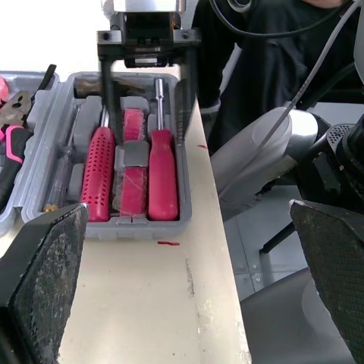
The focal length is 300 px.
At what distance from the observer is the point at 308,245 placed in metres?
0.095

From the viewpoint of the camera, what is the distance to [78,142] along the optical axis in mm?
250

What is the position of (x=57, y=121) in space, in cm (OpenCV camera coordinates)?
(-11.1, -5.4, 25.8)

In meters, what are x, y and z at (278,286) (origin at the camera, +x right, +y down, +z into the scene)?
(0.103, 0.113, 0.325)

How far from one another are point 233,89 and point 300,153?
0.506 meters

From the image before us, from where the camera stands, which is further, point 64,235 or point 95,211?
point 95,211

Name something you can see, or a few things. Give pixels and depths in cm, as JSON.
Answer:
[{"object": "tool case", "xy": [108, 226], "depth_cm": 19.5}]

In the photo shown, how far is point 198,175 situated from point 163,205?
54mm

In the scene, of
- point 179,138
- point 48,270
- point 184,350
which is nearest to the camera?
point 48,270

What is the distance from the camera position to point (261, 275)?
2.918 feet

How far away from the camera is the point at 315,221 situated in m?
0.090

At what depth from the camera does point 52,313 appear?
6.7 cm

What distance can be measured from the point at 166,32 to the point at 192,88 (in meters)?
0.053

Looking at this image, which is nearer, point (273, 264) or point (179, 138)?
point (179, 138)

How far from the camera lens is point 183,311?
0.603 ft

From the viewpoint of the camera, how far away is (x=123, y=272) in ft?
0.630

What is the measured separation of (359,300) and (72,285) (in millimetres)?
73

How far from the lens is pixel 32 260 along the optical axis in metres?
0.061
